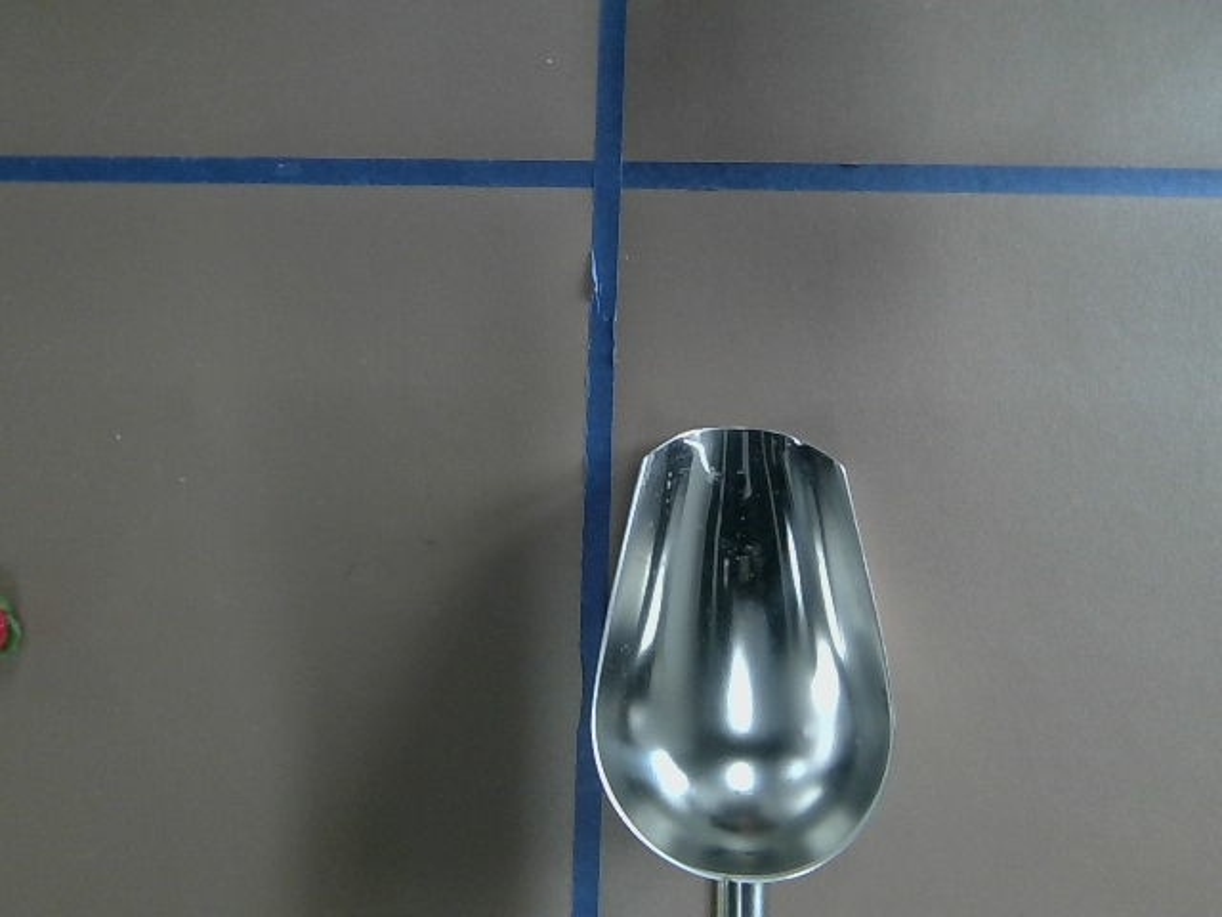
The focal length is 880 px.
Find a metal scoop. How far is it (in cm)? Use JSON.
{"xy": [743, 660], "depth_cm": 30.2}
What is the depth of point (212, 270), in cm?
33.7
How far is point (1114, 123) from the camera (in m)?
0.32
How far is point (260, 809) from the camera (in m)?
0.34
